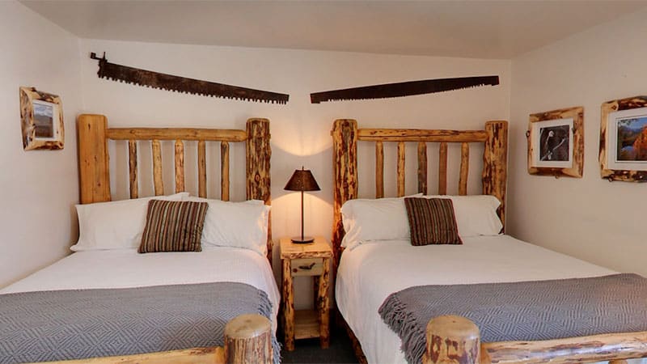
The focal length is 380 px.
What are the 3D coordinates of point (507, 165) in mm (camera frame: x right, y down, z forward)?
(1551, -140, 3162)

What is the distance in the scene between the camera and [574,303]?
1.44 meters

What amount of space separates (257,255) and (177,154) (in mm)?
949

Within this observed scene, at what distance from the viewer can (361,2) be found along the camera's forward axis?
1980 mm

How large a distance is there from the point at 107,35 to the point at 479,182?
3002mm

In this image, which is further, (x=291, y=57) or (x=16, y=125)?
(x=291, y=57)

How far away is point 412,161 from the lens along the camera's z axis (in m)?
3.01

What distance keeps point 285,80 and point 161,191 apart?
1.21 meters

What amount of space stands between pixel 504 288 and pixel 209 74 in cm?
234

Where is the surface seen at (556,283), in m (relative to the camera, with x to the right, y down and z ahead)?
(1.05, 0.46, 1.69)

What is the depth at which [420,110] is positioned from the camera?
3016 mm

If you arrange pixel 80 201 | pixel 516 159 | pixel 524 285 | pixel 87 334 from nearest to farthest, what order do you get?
pixel 87 334 < pixel 524 285 < pixel 80 201 < pixel 516 159

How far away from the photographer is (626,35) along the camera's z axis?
7.06ft

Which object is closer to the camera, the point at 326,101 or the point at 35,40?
the point at 35,40

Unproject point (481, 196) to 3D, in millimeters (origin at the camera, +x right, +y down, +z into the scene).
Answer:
(1198, 113, 2842)

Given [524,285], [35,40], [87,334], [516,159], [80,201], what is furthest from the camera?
[516,159]

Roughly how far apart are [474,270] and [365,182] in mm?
1215

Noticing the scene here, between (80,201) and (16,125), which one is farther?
(80,201)

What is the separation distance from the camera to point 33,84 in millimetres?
2090

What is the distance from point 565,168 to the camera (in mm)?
2566

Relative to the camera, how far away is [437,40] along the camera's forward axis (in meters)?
2.58

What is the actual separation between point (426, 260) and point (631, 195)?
1219 millimetres

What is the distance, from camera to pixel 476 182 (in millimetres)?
3131
